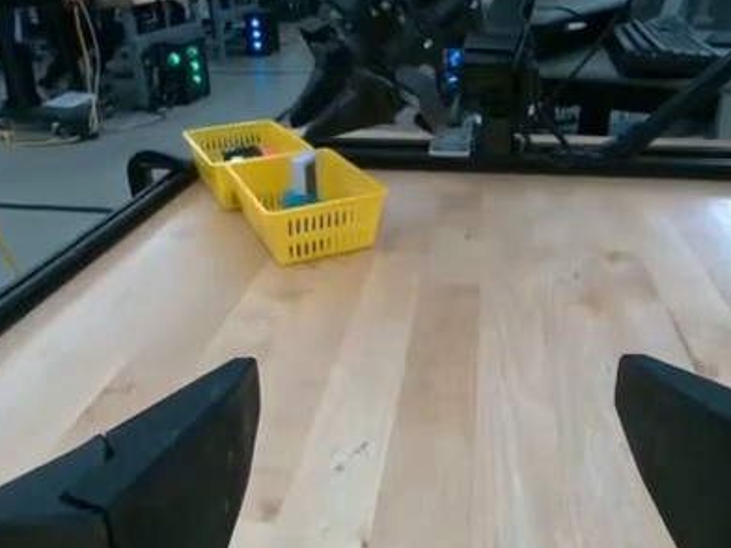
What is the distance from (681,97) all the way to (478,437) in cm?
51.8

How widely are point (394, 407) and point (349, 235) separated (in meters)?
0.210

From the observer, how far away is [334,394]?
0.379 metres

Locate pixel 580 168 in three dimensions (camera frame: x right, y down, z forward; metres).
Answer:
(0.257, -0.126, 0.712)

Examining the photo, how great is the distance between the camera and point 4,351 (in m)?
0.433

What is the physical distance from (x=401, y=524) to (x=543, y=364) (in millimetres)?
157

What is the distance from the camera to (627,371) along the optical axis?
0.103 m

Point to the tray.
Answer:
(291, 200)

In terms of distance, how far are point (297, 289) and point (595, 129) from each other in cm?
70.7

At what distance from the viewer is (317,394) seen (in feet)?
1.246

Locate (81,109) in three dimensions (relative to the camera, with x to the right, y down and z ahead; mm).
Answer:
(-1981, -1151, 4228)

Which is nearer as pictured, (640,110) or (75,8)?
(640,110)

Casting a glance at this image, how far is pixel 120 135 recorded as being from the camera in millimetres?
4289

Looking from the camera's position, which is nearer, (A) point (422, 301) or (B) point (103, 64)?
(A) point (422, 301)

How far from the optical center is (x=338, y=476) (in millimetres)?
320

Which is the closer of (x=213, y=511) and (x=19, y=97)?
(x=213, y=511)

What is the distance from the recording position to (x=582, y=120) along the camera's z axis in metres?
0.998

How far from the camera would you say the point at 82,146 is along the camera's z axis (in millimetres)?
4030
